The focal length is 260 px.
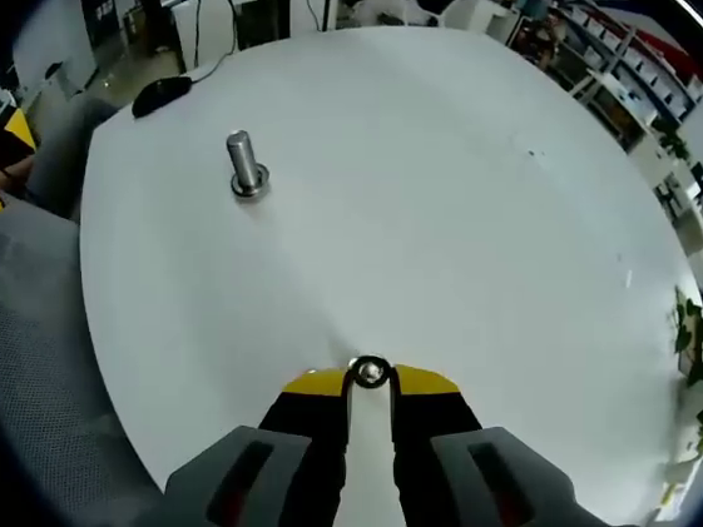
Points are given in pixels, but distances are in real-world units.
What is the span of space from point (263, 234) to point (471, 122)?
31.6 cm

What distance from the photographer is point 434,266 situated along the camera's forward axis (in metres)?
0.22

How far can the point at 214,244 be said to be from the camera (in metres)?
0.21

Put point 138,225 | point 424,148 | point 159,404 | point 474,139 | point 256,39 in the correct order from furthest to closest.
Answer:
point 256,39 > point 474,139 > point 424,148 > point 138,225 > point 159,404

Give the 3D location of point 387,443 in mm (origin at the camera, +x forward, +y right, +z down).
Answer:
(160, 25, 132)

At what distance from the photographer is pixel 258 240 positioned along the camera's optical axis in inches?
8.34

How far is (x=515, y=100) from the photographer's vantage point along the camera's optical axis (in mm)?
371

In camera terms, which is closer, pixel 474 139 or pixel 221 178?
pixel 221 178

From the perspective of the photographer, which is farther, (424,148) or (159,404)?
(424,148)

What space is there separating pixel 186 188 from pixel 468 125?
0.36 meters

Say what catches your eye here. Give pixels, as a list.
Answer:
- dark ring-shaped washer [370, 372]

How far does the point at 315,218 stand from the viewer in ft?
0.74

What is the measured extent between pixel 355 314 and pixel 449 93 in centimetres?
37.1

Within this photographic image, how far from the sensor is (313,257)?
21.1 centimetres

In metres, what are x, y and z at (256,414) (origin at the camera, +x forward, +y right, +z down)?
(0.160, -0.069, 0.110)

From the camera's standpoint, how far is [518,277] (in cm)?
22.0

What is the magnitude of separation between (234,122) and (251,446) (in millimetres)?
329

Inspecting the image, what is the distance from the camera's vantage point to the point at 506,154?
29.1 centimetres
